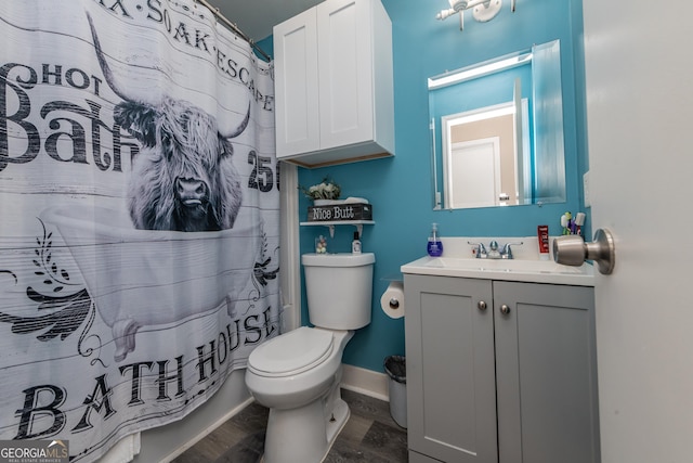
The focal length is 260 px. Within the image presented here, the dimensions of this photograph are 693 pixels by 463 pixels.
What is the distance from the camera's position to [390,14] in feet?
4.87

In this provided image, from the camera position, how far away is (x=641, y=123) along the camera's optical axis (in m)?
0.27

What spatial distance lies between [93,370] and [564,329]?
1.54 meters

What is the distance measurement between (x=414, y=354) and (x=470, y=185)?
87cm

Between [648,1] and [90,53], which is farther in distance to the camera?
[90,53]

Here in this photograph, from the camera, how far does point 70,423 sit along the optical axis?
32.7 inches

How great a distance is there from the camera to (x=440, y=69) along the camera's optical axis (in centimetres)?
138

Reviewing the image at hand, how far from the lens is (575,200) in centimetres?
111

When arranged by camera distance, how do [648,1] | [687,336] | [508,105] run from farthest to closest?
[508,105] > [648,1] > [687,336]

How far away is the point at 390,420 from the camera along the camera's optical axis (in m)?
1.35

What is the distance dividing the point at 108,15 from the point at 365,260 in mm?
1444

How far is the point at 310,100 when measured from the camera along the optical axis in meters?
1.42

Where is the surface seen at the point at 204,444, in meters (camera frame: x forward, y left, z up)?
(1.23, 0.67, -1.00)

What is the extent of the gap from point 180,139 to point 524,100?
1.60m

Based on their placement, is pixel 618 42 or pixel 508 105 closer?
pixel 618 42

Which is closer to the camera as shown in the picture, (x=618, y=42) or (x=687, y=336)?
(x=687, y=336)

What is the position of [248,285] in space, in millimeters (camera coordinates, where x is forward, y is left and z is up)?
(1446, 546, -302)

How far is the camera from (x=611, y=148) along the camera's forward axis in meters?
0.35

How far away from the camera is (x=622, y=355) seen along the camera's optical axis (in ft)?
1.07

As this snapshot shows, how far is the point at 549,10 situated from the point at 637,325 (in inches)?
58.9

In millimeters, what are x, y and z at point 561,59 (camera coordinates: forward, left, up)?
(1135, -940, 753)

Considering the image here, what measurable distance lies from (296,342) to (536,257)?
3.82 ft

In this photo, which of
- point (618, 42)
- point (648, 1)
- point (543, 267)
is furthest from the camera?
point (543, 267)
